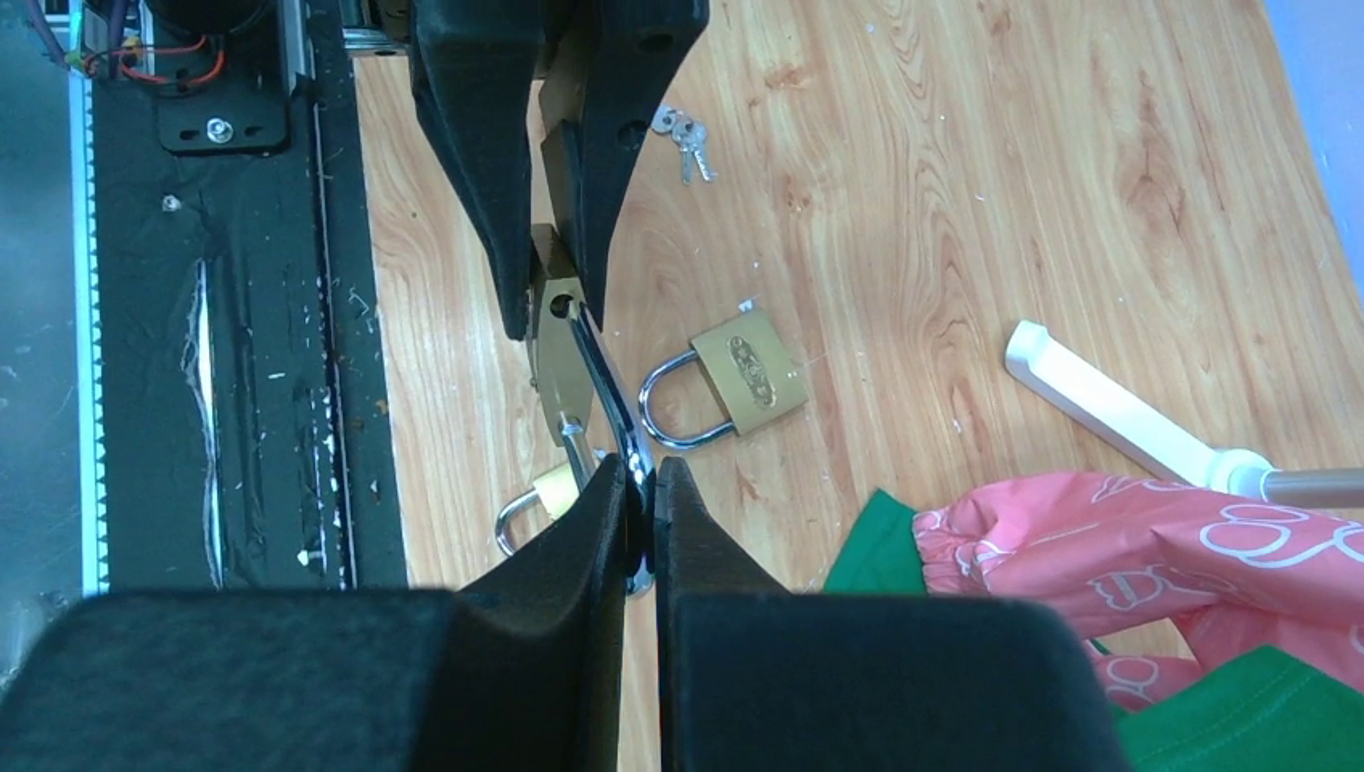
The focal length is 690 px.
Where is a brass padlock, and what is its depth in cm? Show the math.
Position in the image: (755, 381)
Endpoints: (692, 339), (740, 435)
Apparent span = √((740 - 692)² + (435 - 339)²) = 107 px
Physical span ≈ 6.5 cm
Distance from the camera = focal length × physical span / apparent span = 690 × 6.5 / 107 = 41.9 cm
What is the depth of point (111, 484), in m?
0.370
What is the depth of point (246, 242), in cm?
40.3
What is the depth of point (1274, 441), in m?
0.489
